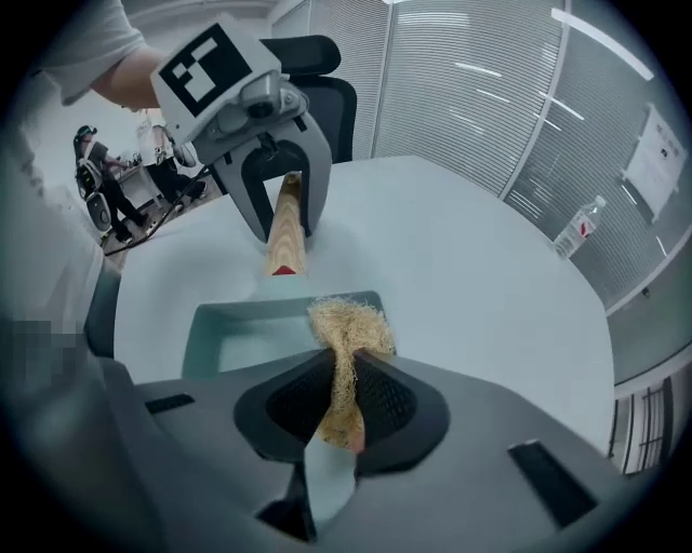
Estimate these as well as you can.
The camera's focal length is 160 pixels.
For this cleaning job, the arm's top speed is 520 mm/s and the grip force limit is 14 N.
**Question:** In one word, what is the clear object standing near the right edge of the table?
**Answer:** Bottle

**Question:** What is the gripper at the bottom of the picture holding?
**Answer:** It is holding a scrubber with tan, fibrous material.

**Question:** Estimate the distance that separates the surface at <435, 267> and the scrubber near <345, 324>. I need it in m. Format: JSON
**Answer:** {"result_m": 0.150}

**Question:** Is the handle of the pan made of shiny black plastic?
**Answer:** No, the pan's handle is light brown with a wood grain.

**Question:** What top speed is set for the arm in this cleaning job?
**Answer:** The arm's top speed is set to 520 mm/s.

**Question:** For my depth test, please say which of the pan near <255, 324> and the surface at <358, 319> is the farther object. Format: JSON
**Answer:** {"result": "pan near <255, 324>"}

